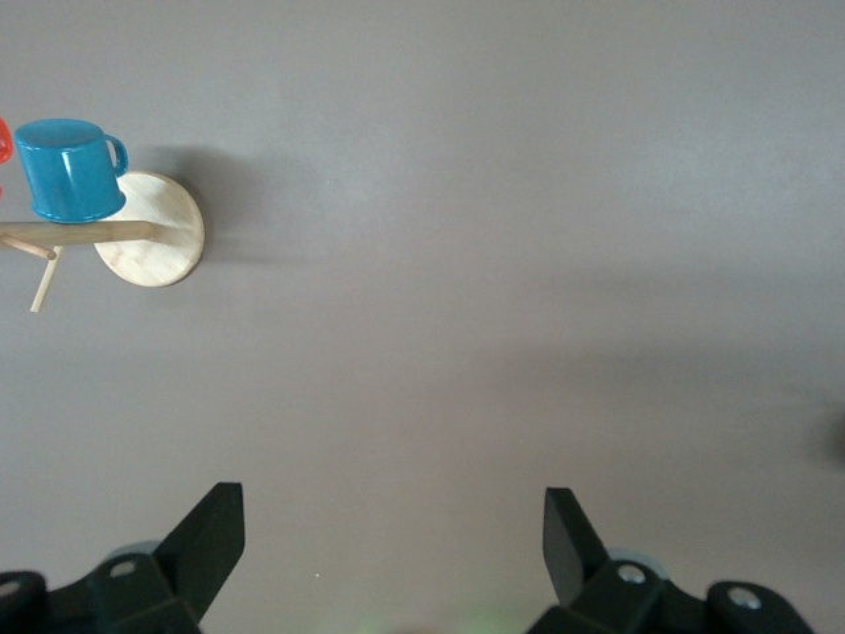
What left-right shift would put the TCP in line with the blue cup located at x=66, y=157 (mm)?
Left by 293 mm

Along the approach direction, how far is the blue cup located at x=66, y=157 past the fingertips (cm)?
27.8 cm

